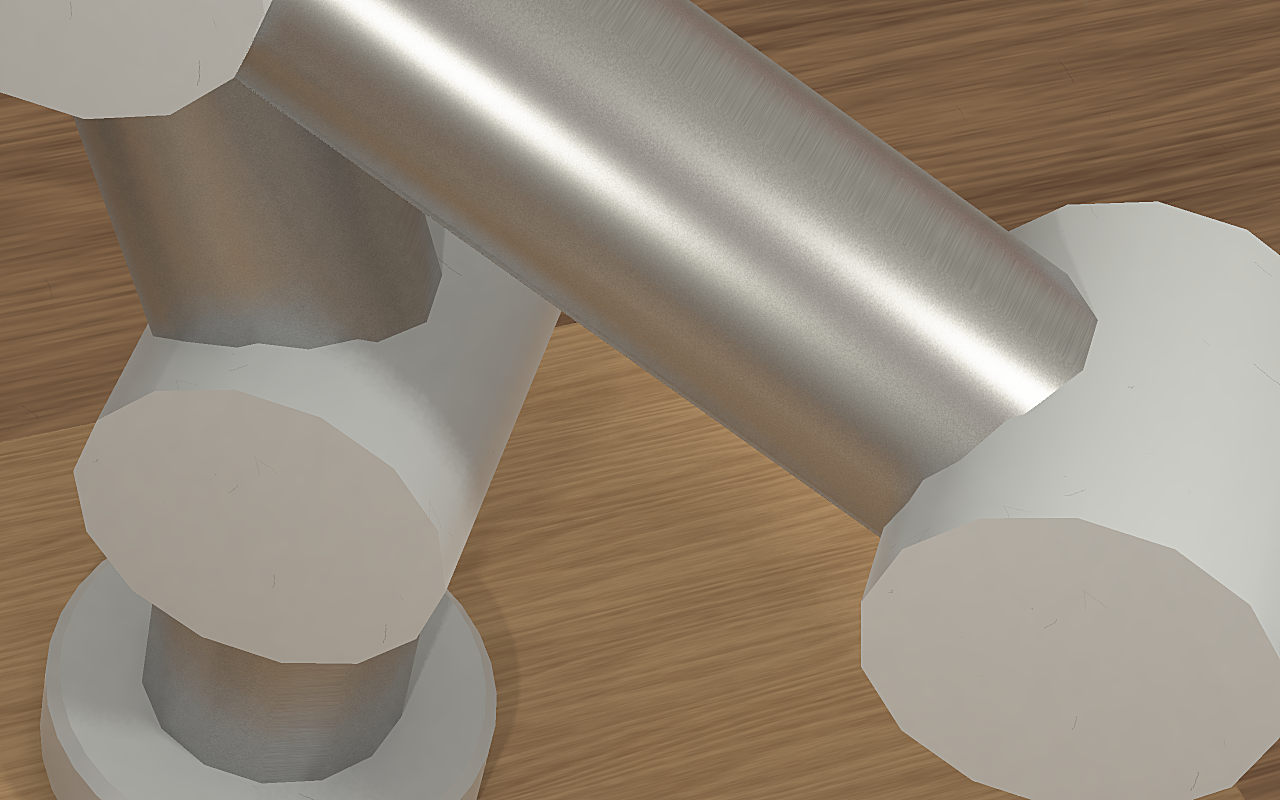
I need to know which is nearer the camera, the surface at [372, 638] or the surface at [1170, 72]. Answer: The surface at [372, 638].
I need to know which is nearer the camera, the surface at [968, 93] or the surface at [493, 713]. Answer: The surface at [493, 713].
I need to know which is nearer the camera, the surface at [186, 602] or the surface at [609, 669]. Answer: The surface at [186, 602].
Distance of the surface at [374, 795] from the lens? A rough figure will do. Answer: 112 cm.
